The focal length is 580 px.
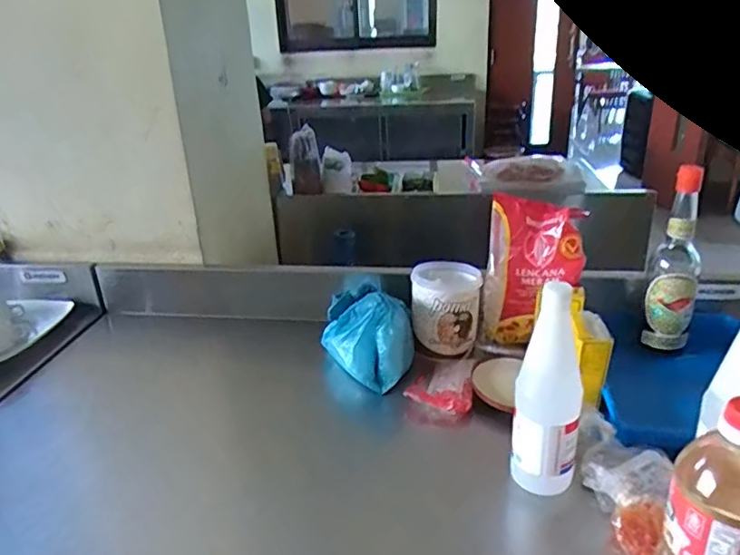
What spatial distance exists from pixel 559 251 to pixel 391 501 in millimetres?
467

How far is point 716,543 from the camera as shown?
15.23 inches

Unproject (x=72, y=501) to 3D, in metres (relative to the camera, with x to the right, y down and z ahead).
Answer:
(-0.353, 0.266, 0.682)

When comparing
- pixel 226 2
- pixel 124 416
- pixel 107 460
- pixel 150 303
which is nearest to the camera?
pixel 107 460

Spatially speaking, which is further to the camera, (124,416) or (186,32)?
(186,32)

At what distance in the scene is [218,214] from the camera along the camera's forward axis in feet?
3.709

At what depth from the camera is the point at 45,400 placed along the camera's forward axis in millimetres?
883

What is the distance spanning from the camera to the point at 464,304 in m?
0.882

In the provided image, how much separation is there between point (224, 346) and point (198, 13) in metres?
0.587

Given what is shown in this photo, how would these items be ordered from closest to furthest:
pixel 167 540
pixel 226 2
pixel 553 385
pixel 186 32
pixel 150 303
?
pixel 553 385
pixel 167 540
pixel 186 32
pixel 226 2
pixel 150 303

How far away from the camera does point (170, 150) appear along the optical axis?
98.4cm

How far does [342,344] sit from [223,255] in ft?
1.334

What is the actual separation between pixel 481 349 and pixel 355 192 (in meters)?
0.690

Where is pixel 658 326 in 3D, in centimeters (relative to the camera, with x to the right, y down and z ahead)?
(44.4, 7.6, 88.4)

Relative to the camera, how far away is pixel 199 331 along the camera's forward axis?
3.394ft

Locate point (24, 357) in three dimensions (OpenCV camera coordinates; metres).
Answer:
(-0.576, 0.134, 0.960)

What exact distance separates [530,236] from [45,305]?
2.929 ft

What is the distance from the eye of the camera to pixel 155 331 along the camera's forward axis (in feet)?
3.473

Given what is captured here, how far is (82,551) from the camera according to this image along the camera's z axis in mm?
620

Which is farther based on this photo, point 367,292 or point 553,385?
point 367,292

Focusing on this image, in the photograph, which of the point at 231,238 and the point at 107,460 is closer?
the point at 107,460

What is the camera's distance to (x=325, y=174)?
1.428 metres

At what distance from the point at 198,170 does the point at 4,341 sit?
1.444 ft
